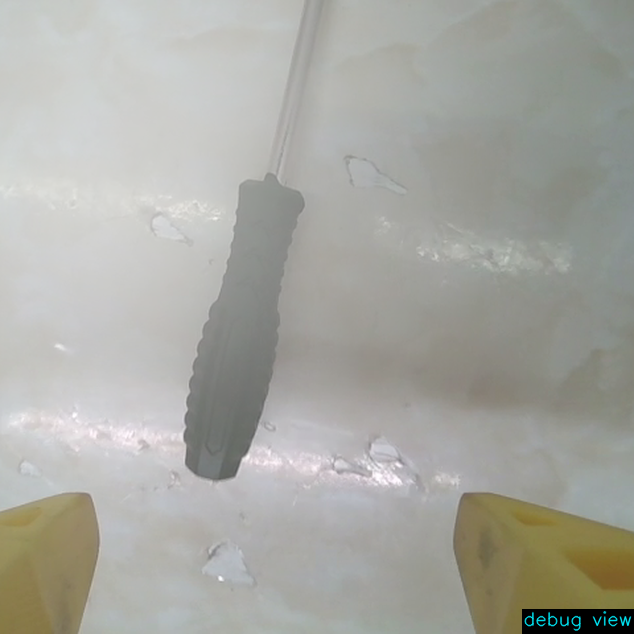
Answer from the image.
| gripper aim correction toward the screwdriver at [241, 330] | left 0.8 cm / up 1.7 cm |
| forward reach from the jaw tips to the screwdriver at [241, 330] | 4.2 cm |
